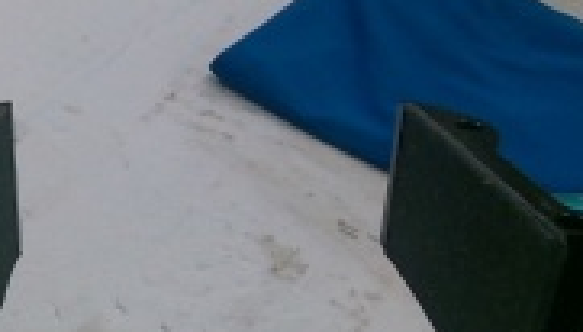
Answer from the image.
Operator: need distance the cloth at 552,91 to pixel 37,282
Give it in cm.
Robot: 25.9 centimeters
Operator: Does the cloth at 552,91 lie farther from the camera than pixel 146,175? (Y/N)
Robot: Y
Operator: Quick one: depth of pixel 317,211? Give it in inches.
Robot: 11.0 inches
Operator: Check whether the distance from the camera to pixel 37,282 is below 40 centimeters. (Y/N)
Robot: Y
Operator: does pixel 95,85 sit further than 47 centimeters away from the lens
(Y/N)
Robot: N
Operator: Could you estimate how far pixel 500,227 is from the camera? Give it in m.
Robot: 0.089 meters
